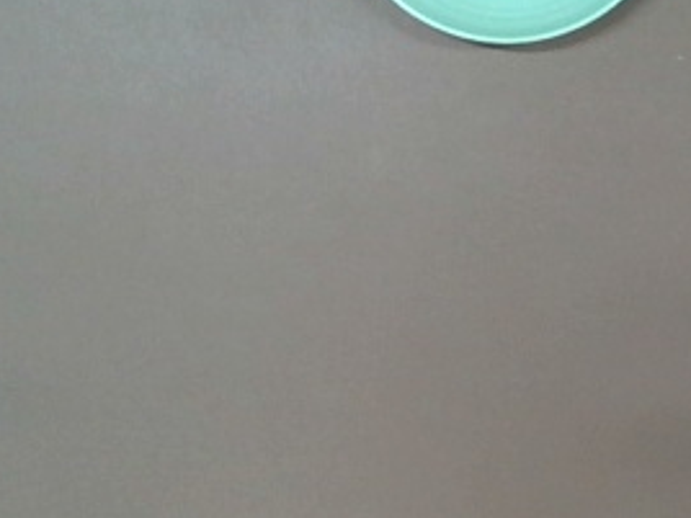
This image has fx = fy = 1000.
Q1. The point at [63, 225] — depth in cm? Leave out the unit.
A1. 65.5

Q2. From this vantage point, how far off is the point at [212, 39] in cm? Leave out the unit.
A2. 62.4

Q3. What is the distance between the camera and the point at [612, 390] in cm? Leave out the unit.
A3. 60.1

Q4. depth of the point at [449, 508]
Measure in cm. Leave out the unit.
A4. 62.9

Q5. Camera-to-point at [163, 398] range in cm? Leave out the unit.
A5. 65.7

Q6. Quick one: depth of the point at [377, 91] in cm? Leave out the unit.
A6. 60.9

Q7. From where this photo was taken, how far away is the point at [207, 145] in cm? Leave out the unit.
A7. 63.2

